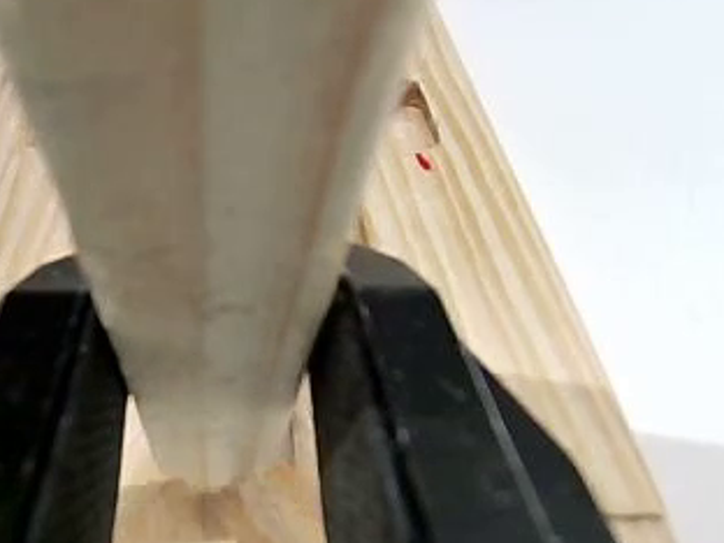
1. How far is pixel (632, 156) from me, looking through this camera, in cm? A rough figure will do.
19 centimeters
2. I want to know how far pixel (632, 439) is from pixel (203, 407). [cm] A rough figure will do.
9 centimeters
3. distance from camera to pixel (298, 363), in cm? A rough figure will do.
8 centimeters
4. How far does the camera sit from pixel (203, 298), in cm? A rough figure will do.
6 centimeters
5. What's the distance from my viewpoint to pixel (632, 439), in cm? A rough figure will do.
14 centimeters
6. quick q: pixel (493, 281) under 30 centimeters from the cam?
yes
